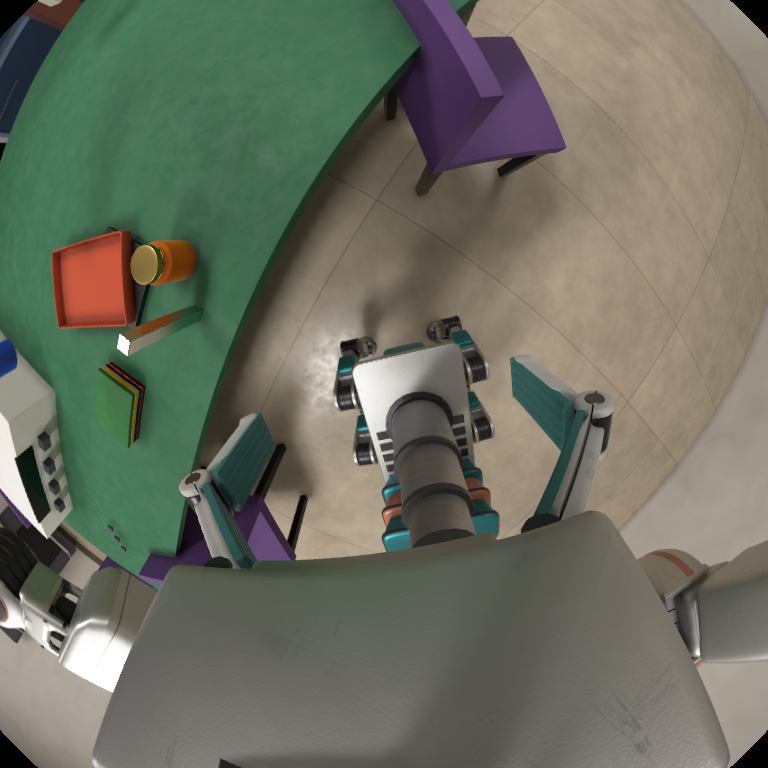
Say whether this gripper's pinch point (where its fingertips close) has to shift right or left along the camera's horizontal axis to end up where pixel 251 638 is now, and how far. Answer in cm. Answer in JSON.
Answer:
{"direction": "left", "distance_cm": 2.3}

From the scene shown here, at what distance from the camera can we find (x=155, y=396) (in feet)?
1.983

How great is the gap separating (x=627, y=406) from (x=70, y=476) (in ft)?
9.422

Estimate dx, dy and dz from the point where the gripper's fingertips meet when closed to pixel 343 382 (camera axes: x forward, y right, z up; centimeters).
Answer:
(82.8, -13.2, 1.6)

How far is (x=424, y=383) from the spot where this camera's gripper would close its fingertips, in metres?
0.686

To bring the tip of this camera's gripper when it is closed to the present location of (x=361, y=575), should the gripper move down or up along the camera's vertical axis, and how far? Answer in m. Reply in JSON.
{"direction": "down", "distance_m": 0.022}

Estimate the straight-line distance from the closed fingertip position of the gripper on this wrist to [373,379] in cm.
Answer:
67.3

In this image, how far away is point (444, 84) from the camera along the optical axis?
14.13 inches

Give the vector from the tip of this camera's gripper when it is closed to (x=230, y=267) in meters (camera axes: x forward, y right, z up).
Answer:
(0.329, -0.285, 0.227)

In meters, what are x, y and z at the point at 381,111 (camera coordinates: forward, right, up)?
(0.961, -0.011, 1.149)

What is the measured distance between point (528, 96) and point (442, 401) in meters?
0.982

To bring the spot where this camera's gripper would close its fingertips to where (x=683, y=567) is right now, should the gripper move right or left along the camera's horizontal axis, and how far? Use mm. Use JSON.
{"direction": "right", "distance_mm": 347}

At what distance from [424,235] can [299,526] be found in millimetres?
1558

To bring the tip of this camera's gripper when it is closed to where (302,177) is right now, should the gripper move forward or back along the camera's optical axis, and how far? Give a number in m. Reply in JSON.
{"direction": "forward", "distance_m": 0.269}

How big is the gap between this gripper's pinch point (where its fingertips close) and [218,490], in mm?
98

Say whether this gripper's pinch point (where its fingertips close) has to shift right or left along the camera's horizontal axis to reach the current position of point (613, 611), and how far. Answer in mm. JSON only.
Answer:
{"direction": "right", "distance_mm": 31}

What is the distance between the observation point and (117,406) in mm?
553

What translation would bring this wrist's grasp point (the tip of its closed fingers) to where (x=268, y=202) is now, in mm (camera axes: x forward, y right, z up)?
(285, -203, 330)

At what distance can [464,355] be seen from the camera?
961 millimetres

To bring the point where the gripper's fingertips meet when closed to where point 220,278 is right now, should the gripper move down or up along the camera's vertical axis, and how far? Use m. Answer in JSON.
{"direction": "up", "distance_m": 0.210}
